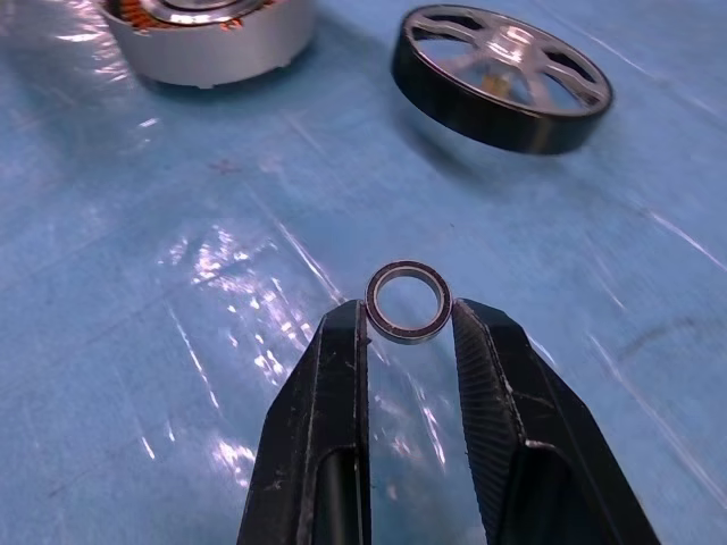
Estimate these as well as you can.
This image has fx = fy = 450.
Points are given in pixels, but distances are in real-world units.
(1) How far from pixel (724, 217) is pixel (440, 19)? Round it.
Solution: 0.13 metres.
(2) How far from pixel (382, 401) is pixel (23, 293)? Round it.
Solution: 0.13 metres.
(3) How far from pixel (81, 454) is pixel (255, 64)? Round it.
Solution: 0.16 metres.
